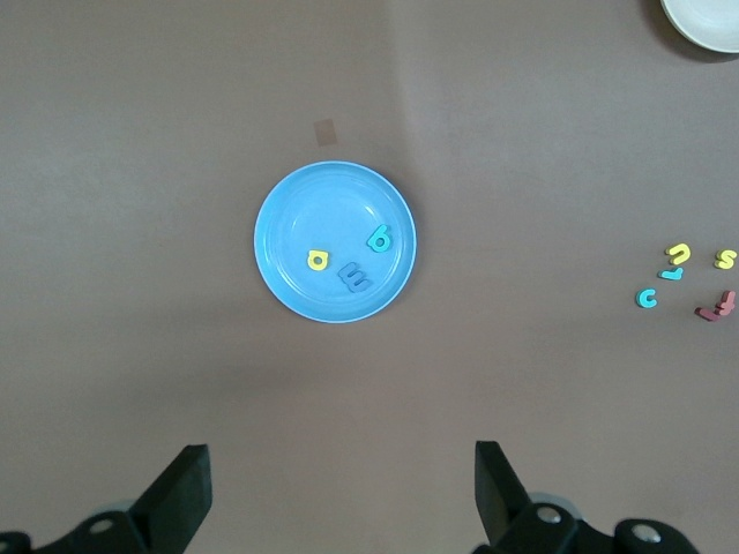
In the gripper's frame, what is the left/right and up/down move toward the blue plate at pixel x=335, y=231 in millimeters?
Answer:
38 millimetres left; 90 millimetres up
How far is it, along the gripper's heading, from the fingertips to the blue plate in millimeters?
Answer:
408 millimetres
